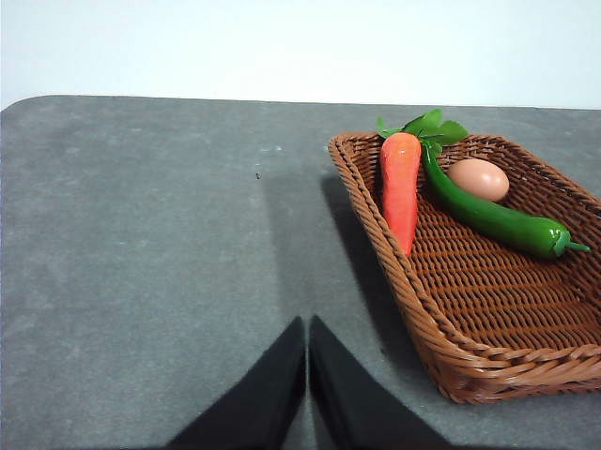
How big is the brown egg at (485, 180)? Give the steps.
Actual size ≈ 5.7 cm
Opposite edges: (453, 164), (507, 191)
Size in the image = √((507 − 453)² + (191 − 164)²) = 60 px
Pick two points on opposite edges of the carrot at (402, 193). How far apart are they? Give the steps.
Actual size ≈ 2.9 cm
Opposite edges: (382, 192), (416, 194)
Size in the image = √((416 − 382)² + (194 − 192)²) = 34 px
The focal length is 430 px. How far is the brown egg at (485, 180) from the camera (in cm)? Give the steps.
Depth = focal length × actual size ÷ size in the image = 430 × 5.7 ÷ 60 = 40.9 cm
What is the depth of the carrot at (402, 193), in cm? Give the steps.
Depth = focal length × actual size ÷ size in the image = 430 × 2.9 ÷ 34 = 36.7 cm
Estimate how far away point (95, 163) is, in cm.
47.7
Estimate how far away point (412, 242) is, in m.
0.36
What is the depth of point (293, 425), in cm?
22.8
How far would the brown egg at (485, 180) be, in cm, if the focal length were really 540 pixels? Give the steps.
Depth = focal length × actual size ÷ size in the image = 540 × 5.7 ÷ 60 = 51.3 cm
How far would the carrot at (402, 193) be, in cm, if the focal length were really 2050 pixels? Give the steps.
Depth = focal length × actual size ÷ size in the image = 2050 × 2.9 ÷ 34 = 174.9 cm
